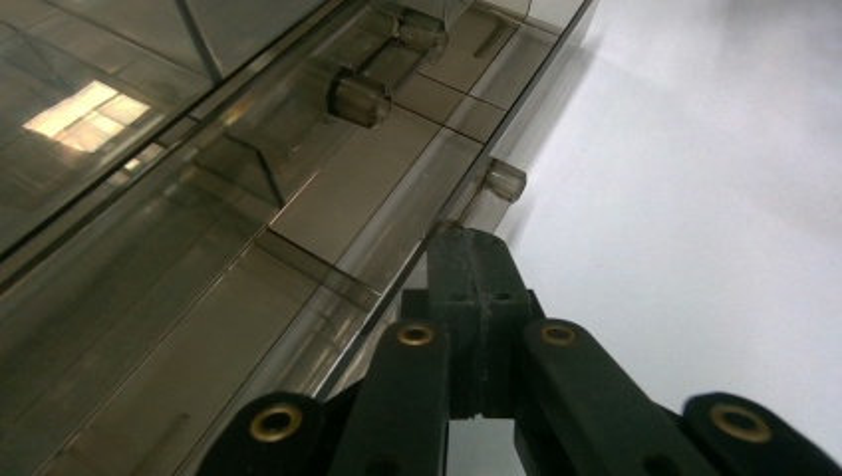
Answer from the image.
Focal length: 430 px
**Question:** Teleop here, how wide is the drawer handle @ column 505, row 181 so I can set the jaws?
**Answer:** 1 cm

